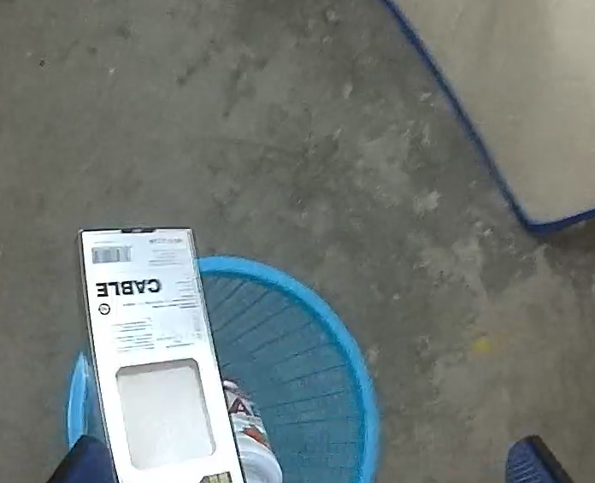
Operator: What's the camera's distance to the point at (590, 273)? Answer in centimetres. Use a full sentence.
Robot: The point at (590, 273) is at a depth of 122.3 cm.
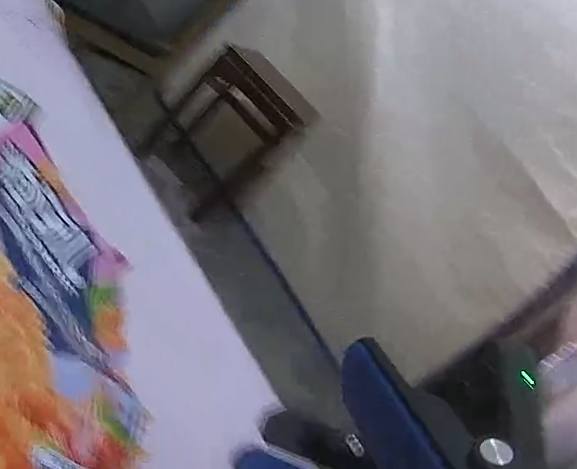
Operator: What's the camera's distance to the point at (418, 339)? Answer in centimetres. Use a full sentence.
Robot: The point at (418, 339) is at a depth of 148.7 cm.
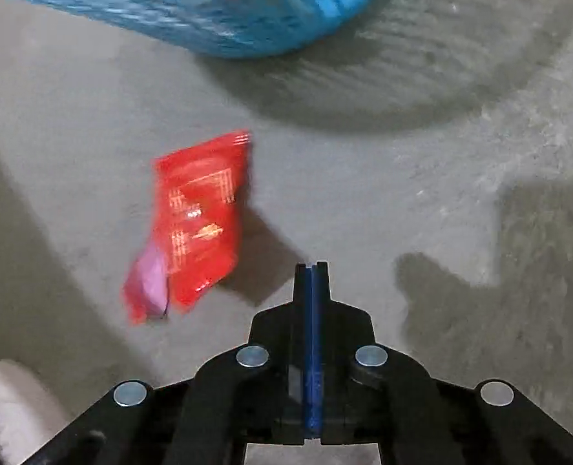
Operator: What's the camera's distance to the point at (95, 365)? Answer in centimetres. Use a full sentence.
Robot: The point at (95, 365) is at a depth of 26.7 cm.
